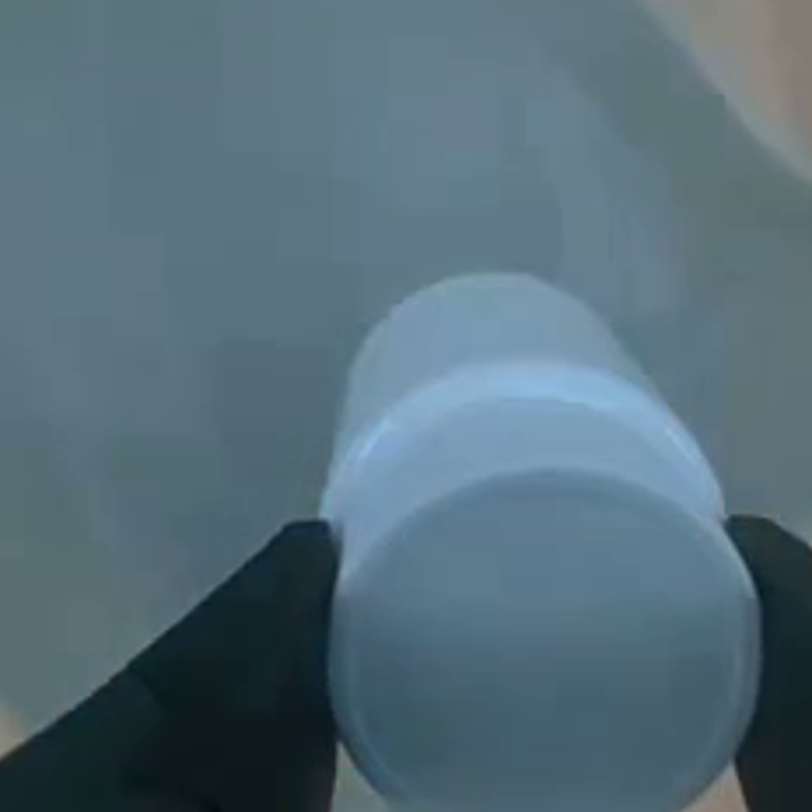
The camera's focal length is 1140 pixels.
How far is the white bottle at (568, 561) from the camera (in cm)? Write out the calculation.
True span ≈ 3.0 cm
Opposite edges: (337, 575), (736, 552)
Span in pixels = √((736 - 337)² + (575 - 552)²) = 400 px
Depth = focal length × true span / span in pixels = 1140 × 3.0 / 400 = 8.6 cm
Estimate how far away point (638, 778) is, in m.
0.087
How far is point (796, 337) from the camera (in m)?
0.226
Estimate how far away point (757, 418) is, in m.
0.229
